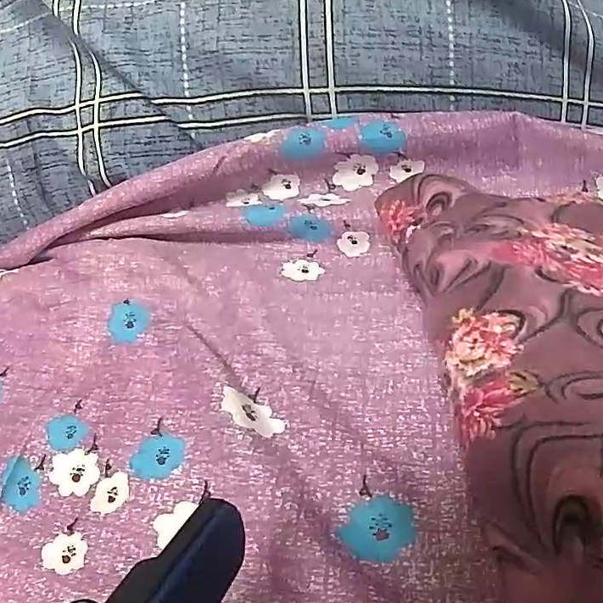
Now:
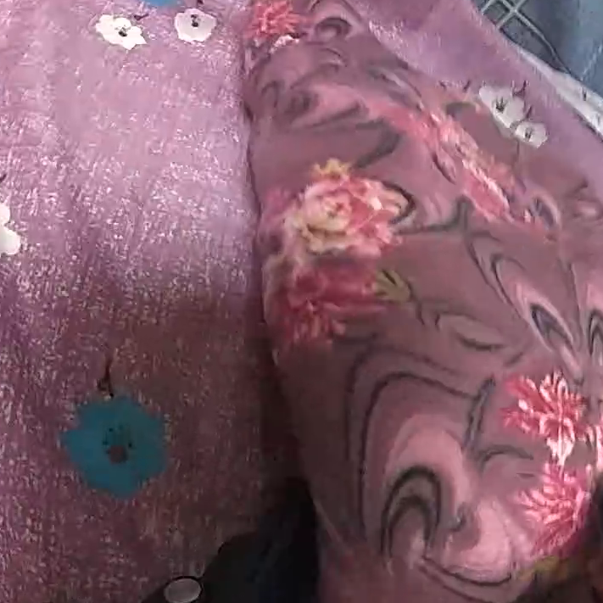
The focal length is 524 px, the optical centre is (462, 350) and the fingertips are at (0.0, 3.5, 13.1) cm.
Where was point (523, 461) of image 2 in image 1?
out of view
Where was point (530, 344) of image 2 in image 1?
out of view
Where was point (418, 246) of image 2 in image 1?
[536, 345]
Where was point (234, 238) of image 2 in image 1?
[436, 377]
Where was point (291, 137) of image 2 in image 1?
[439, 300]
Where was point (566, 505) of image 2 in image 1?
out of view
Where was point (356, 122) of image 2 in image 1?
[470, 275]
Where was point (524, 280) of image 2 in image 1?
out of view
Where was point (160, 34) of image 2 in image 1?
[333, 260]
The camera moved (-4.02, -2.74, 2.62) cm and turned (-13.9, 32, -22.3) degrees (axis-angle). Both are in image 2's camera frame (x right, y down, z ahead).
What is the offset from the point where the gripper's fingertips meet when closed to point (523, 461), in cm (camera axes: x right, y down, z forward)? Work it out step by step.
In image 1: out of view, so can't triangulate
Depth by eye: about 10.8 cm
Right of the camera = (x - centre x) * depth / focal length = (523 - 462) * 10.8 / 524 = 1.3 cm
Down from the camera = (y - centre y) * depth / focal length = (461 - 350) * 10.8 / 524 = 2.3 cm
From the fingertips = (right, down, depth) - fingertips = (1.3, 2.3, 10.8) - (0.0, 3.5, 13.1) = (1.3, -1.2, -2.3) cm
Between the fingers? maybe
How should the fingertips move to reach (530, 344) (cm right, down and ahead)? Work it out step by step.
In image 1: out of view, so can't triangulate
Depth by eye: about 12.1 cm
Right of the camera = (x - centre x) * depth / focal length = (530 - 462) * 12.1 / 524 = 1.6 cm
Down from the camera = (y - centre y) * depth / focal length = (344 - 350) * 12.1 / 524 = -0.1 cm
From the fingertips = (right, down, depth) - fingertips = (1.6, -0.1, 12.1) - (0.0, 3.5, 13.1) = (1.6, -3.6, -1.0) cm
Between the fingers? no
